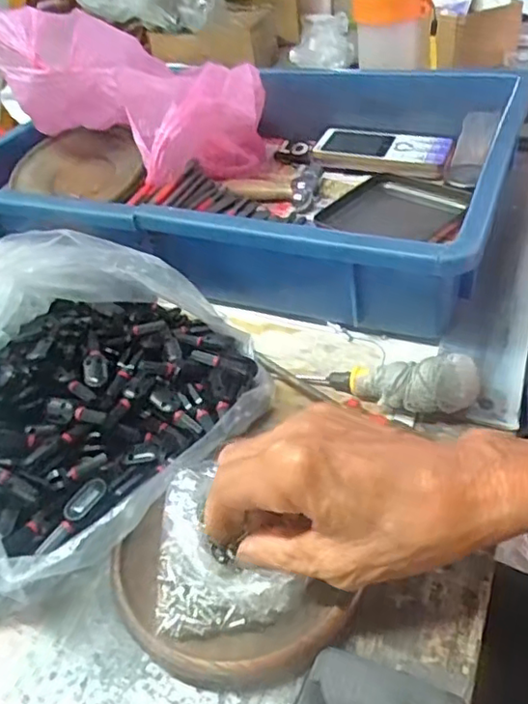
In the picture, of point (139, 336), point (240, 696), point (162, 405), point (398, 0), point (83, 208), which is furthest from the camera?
point (398, 0)

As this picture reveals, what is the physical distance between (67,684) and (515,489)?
200mm

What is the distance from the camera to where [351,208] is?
51.6cm

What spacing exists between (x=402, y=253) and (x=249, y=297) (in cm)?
12.8

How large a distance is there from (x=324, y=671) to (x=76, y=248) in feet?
0.828

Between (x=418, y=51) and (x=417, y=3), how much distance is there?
0.156 ft

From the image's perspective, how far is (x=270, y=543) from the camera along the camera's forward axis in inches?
10.03

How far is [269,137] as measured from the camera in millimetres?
635

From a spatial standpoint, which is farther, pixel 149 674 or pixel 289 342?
pixel 289 342

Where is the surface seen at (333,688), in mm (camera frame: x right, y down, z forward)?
(26, 126, 237)

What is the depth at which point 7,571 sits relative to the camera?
0.275 meters

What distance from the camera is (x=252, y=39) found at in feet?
2.529

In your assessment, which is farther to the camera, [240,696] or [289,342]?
[289,342]

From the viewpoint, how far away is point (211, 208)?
1.652 feet

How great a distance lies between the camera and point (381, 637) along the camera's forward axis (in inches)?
10.23

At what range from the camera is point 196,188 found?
505 millimetres

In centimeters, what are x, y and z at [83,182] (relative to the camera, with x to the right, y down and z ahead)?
(-14.6, -13.8, 50.3)

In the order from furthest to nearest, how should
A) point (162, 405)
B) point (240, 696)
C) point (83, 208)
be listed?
point (83, 208)
point (162, 405)
point (240, 696)

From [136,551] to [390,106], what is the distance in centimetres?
44.6

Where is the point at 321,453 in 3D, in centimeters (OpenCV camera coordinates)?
(2.2, 3.7, 22.9)

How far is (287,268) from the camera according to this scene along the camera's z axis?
1.255 ft

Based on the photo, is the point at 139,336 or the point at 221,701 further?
the point at 139,336

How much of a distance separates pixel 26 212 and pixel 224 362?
7.77 inches
